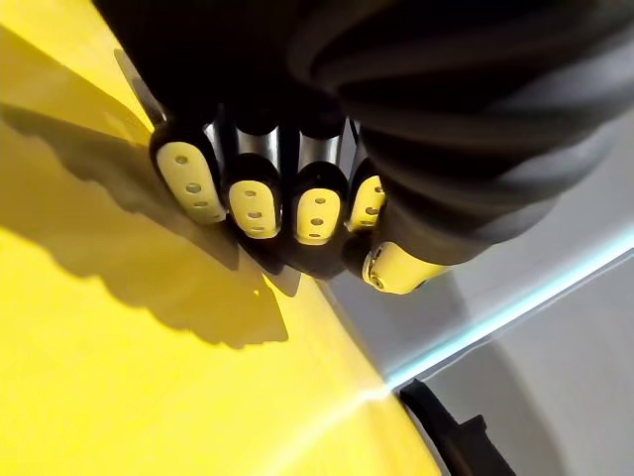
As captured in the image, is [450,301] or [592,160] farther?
[450,301]

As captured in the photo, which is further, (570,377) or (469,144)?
(570,377)

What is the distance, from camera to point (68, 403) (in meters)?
0.07

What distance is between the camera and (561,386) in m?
0.85

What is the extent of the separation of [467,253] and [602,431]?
1227 millimetres

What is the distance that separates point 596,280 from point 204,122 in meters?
1.10

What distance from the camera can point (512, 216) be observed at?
7.6cm

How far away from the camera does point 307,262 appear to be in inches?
7.86

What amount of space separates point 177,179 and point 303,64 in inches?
2.12

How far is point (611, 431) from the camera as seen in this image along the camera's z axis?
871 millimetres

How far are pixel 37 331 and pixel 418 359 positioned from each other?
886mm

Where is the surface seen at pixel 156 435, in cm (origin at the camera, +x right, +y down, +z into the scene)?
(-4.4, 4.9, 7.8)

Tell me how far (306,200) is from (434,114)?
0.148 ft

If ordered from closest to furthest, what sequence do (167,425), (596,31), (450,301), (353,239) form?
1. (596,31)
2. (167,425)
3. (353,239)
4. (450,301)

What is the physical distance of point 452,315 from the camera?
0.83 metres

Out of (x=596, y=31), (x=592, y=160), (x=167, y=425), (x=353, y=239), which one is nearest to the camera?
(x=596, y=31)

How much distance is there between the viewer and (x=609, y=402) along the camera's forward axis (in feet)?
2.83

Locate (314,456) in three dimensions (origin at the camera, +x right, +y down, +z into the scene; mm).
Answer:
(-2, 51, 73)

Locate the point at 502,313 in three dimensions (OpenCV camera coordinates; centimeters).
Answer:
(49.9, 18.5, 83.7)

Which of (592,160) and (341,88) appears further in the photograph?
(341,88)

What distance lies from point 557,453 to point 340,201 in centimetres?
121.0

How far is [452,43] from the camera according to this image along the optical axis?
0.04 meters

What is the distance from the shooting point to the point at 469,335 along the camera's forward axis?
2.750 feet
